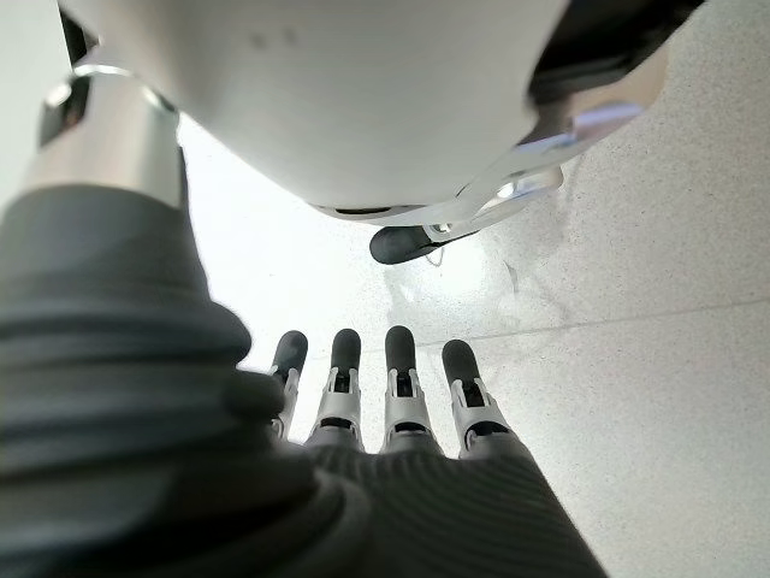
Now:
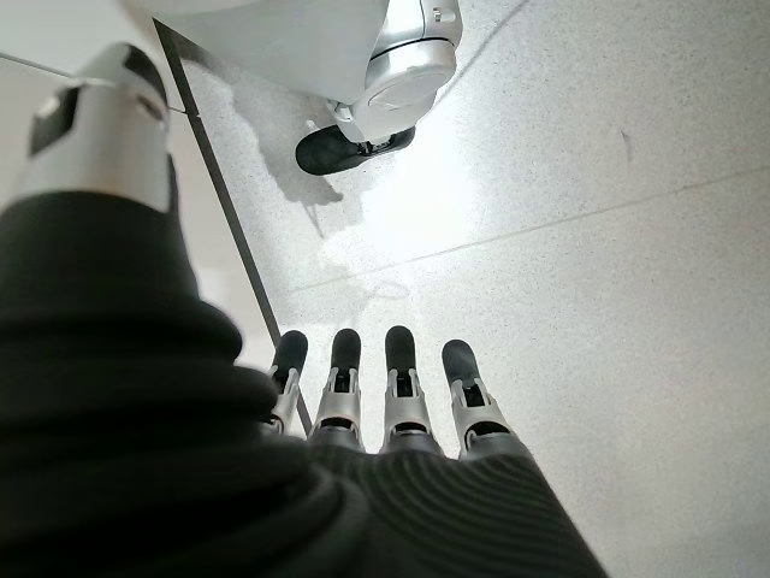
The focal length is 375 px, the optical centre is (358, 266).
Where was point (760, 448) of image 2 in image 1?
out of view
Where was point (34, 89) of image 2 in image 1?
out of view
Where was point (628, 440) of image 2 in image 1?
out of view
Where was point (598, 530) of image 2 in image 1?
out of view
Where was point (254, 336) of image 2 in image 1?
hidden
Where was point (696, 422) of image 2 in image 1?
out of view
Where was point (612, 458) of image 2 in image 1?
out of view
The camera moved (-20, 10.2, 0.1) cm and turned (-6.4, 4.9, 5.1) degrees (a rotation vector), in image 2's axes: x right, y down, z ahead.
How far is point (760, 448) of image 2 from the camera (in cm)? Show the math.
In image 1: out of view, so can't triangulate
Depth ≈ 61.1 cm
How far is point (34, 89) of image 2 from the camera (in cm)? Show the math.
In image 1: out of view, so can't triangulate
Depth ≈ 27.9 cm
